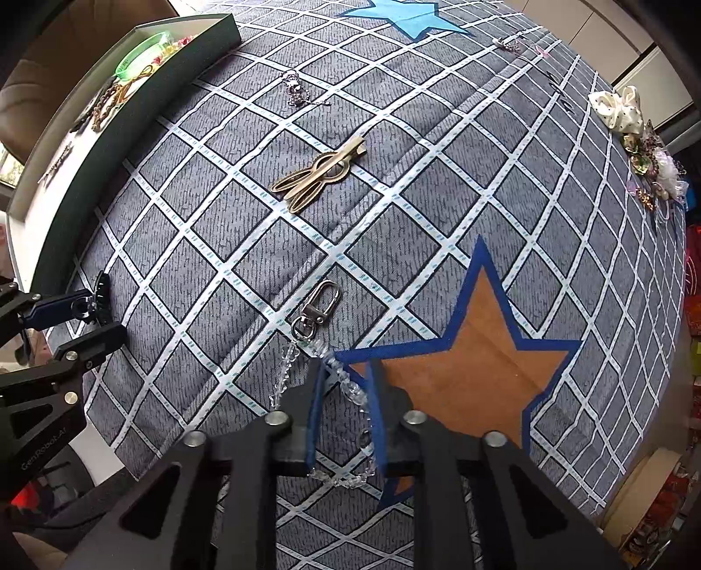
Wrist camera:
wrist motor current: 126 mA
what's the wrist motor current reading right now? the wrist motor current is 126 mA.
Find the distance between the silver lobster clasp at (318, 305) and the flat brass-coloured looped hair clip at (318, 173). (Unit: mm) Approximately 68 millimeters.
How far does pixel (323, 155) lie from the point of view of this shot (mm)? Approximately 132 millimeters.
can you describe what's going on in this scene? a black robot gripper is reaching over a grey cloth with a white criss-cross pattern and big stars on it. a beaded strap with a metal clasp is by its fingers, and a gold hair clip and other small accessories are spread around. there's also an open box with more bits of jewellery at the upper left.
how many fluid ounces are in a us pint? there are 16 us fluid ounces in a us pint.
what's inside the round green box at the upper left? the box there isn't round, it's a long rectangular one with jewellery and other small bits in it.
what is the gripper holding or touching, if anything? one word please strap
